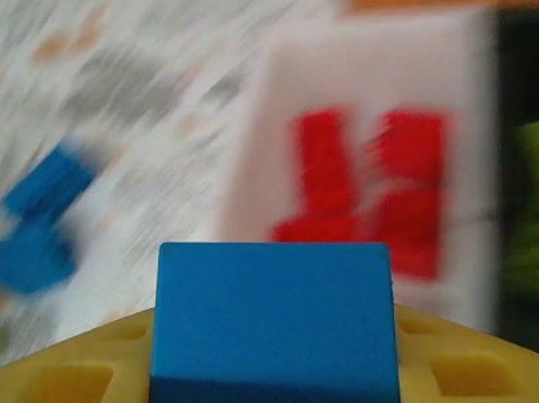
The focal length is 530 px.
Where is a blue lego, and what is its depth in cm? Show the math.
Pixel: (275, 360)
Opposite edges: (153, 348), (396, 348)
Size in pixels = 396 - 153 = 243 px
Actual size ≈ 3.1 cm
Depth = focal length · actual size / size in pixels = 530 · 3.1 / 243 = 6.8 cm
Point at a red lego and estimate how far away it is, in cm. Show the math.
Pixel: (409, 143)
Opposite edges: (375, 145), (442, 149)
Size in pixels = √((442 - 375)² + (149 - 145)²) = 67 px
Actual size ≈ 3.6 cm
Depth = focal length · actual size / size in pixels = 530 · 3.6 / 67 = 28.5 cm
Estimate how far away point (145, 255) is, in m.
0.33
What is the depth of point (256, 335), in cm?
6.7
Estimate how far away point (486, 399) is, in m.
0.06
